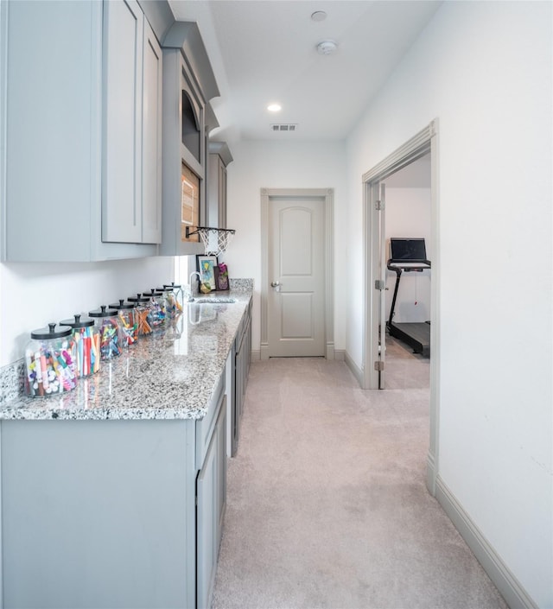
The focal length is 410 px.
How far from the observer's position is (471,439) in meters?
1.84

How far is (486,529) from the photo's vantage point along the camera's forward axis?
1692mm

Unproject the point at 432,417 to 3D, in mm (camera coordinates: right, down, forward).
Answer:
(870, 631, 2285)

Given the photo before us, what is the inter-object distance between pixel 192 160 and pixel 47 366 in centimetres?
145

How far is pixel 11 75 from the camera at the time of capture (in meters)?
1.13

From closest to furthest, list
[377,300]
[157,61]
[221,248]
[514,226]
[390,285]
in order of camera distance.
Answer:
[514,226], [157,61], [377,300], [221,248], [390,285]

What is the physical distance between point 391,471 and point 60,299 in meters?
2.01

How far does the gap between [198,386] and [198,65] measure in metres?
1.84

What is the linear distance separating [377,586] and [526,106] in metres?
1.85

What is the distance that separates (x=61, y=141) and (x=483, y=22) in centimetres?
172

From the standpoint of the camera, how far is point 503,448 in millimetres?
1577

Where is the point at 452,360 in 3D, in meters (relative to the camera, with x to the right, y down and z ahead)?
(0.88, 0.28, 2.04)

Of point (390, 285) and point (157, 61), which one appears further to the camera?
point (390, 285)

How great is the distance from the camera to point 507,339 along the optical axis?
61.1 inches

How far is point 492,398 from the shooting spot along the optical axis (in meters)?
1.66

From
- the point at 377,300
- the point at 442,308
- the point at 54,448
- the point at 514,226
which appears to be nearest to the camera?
the point at 54,448

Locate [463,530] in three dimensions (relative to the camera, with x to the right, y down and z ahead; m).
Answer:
(0.85, 1.03, 1.86)

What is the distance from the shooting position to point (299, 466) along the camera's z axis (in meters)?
2.47

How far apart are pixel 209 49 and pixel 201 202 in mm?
984

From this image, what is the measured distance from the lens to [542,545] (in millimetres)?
1343

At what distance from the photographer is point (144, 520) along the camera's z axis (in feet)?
3.66

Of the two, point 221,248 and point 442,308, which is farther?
point 221,248
